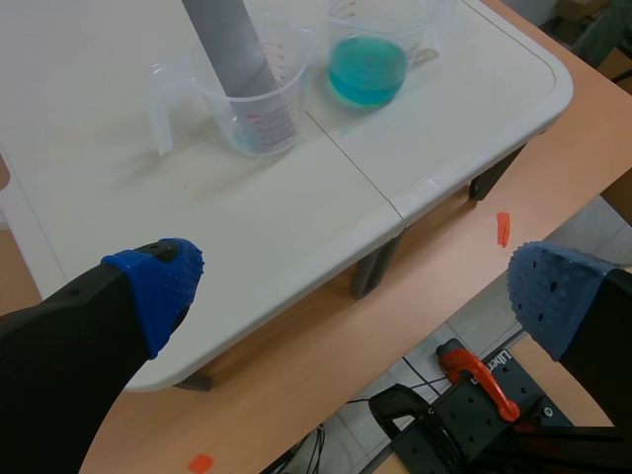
depth of point <608, 209>
Roughly is fine.
Somewhere near 151cm.
For the log: distance between point <425, 322> and point <167, 185>? Roughly is fine.
About 37cm.
Of point <167, 185> and point <425, 322>, which lies nearer to the camera?
Point <167, 185> is the nearer one.
